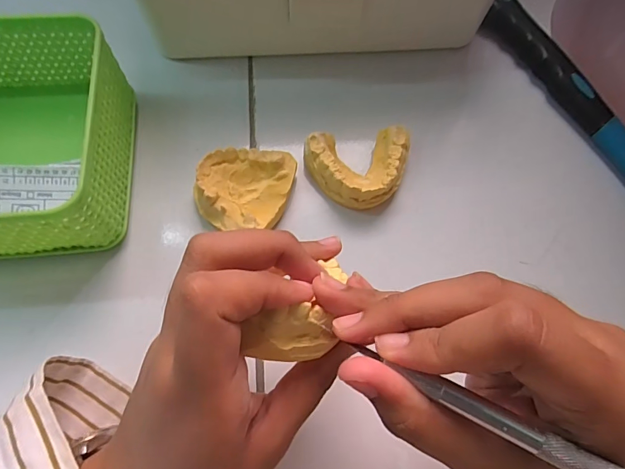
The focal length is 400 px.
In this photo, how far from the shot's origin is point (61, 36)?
249mm

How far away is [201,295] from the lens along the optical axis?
0.12 metres

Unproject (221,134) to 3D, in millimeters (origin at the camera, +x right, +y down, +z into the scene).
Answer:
(-65, -71, 288)

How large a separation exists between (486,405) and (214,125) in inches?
9.70

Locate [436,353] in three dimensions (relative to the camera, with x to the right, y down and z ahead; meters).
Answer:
(0.036, 0.034, 0.116)

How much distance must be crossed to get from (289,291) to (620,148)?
275 millimetres

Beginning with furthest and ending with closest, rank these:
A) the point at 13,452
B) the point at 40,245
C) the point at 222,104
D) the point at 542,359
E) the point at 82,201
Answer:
the point at 222,104 → the point at 40,245 → the point at 82,201 → the point at 13,452 → the point at 542,359

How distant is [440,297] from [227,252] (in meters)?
0.07

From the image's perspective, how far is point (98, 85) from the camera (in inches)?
8.85

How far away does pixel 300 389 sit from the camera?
0.501 ft

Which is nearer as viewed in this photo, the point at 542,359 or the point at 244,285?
the point at 542,359

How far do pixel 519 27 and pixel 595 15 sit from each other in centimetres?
5.1

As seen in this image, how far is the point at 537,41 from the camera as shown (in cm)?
30.4

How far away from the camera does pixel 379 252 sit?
0.866ft

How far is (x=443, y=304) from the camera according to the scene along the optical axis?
12.3 centimetres

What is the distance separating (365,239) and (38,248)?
0.20 meters

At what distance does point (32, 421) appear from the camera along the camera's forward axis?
16.9cm

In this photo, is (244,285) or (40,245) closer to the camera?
(244,285)

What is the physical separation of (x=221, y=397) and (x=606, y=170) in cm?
29.9

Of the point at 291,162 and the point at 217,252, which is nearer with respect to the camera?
the point at 217,252

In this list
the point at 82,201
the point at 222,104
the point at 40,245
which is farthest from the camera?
the point at 222,104

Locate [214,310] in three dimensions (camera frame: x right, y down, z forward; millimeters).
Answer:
(-28, 22, 116)

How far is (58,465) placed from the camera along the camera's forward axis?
15.7cm
